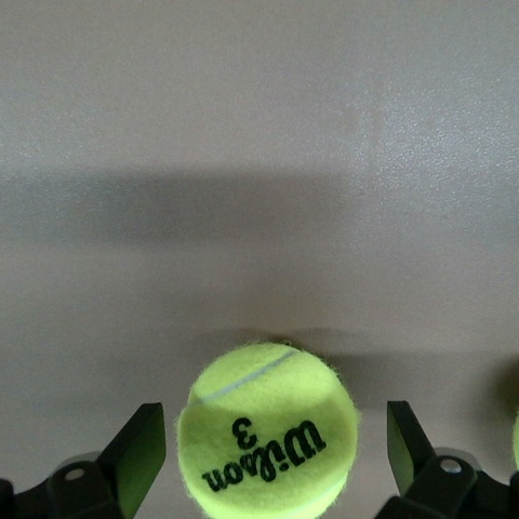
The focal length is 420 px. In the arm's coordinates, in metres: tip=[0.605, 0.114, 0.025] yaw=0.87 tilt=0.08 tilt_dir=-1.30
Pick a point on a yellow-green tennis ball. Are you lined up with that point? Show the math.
Yellow-green tennis ball: at (267, 430)
Where the gripper would land: (275, 413)
Offset right in the image ~ -0.001 m
Offset up in the image ~ 0.009 m (as if seen from straight overhead; perspective puts the point's pixel below the landing spot)
Image right, in the arm's axes = (cos(yaw), sin(yaw)) = (cos(0.87), sin(0.87)) = (0.645, 0.764)
Image up, in the arm's axes = (-sin(yaw), cos(yaw)) = (-0.764, 0.645)
Move = offset right * image right + offset up * image up = -0.001 * (0.645, 0.764) + 0.009 * (-0.764, 0.645) = (-0.008, 0.005) m
New position = tip + move = (0.605, 0.114) + (-0.008, 0.005) = (0.597, 0.119) m
Distance to move = sqrt((-0.008)**2 + 0.005**2) = 0.009 m
Lined up (within 0.02 m)? 0.009 < 0.02, so yes
